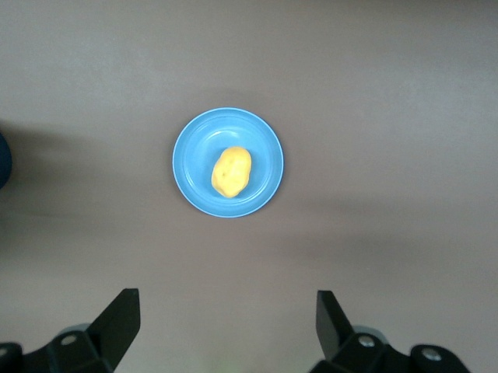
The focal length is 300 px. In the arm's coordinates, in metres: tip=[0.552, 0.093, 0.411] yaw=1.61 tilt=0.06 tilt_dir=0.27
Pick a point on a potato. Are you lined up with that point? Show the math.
Potato: pixel (232, 171)
Going straight down, the gripper lands at: (239, 185)
Offset right in the picture ≈ -0.012 m
Offset up in the picture ≈ 0.025 m
Picture right, in the arm's axes = (cos(yaw), sin(yaw)) = (cos(1.61), sin(1.61)) = (-0.039, 0.999)
Picture up, in the arm's axes = (-sin(yaw), cos(yaw)) = (-0.999, -0.039)
Move = offset right × picture right + offset up × picture up = -0.012 × (-0.039, 0.999) + 0.025 × (-0.999, -0.039) = (-0.025, -0.013) m
Target = tip + move = (0.552, 0.093) + (-0.025, -0.013) = (0.527, 0.080) m
Distance to move = √((-0.025)² + (-0.013)²) = 0.028 m
Lined up (within 0.02 m)? 0.028 ≥ 0.02, so no
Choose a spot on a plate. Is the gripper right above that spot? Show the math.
Plate: pixel (189, 167)
Going straight down, the gripper lands at: (239, 185)
Offset right in the picture ≈ -0.092 m
Offset up in the picture ≈ 0.029 m
Picture right, in the arm's axes = (cos(yaw), sin(yaw)) = (cos(1.61), sin(1.61)) = (-0.039, 0.999)
Picture up, in the arm's axes = (-sin(yaw), cos(yaw)) = (-0.999, -0.039)
Move = offset right × picture right + offset up × picture up = -0.092 × (-0.039, 0.999) + 0.029 × (-0.999, -0.039) = (-0.025, -0.093) m
Target = tip + move = (0.552, 0.093) + (-0.025, -0.093) = (0.527, 0.000) m
Distance to move = √((-0.025)² + (-0.093)²) = 0.096 m
Lined up (within 0.02 m)? 0.096 ≥ 0.02, so no
